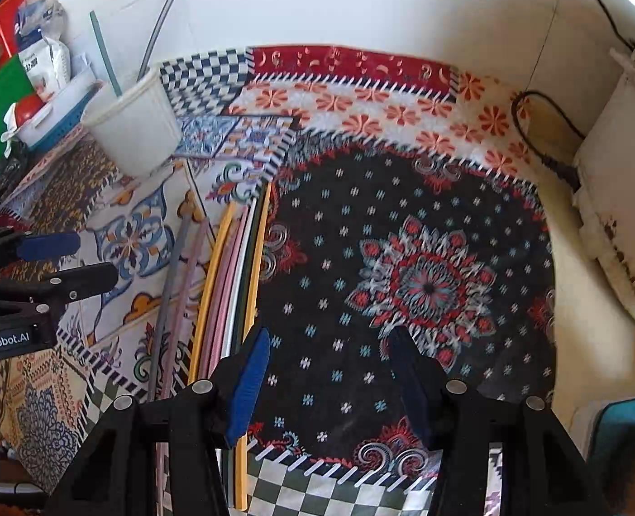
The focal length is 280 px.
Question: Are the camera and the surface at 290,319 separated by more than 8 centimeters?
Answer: Yep

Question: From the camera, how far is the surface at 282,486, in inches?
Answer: 4.9 inches

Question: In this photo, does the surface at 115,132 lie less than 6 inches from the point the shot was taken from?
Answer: Nope

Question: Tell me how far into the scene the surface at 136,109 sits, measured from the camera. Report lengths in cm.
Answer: 18.4 centimeters

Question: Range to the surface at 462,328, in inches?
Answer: 6.3 inches

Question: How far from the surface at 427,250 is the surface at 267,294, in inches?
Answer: 4.5 inches

